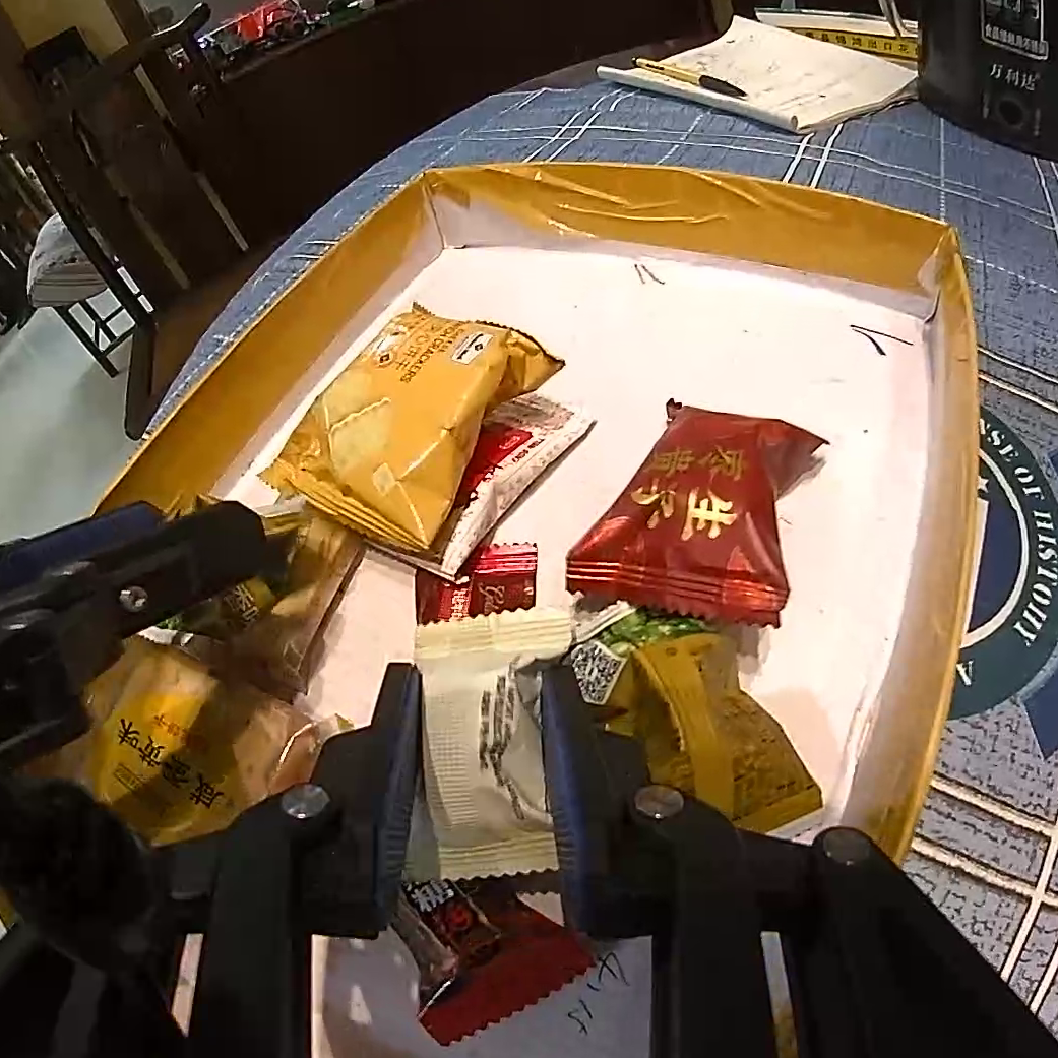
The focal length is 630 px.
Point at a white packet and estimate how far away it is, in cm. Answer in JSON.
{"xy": [486, 749], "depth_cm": 11.3}
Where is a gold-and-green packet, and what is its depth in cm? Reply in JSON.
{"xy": [730, 739], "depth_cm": 10.9}
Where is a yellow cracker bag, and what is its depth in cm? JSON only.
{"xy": [405, 434], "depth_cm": 16.1}
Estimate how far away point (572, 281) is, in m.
0.241
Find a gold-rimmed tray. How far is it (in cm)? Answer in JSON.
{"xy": [955, 403], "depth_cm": 12.8}
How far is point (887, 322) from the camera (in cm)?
18.2
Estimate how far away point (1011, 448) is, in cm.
14.5
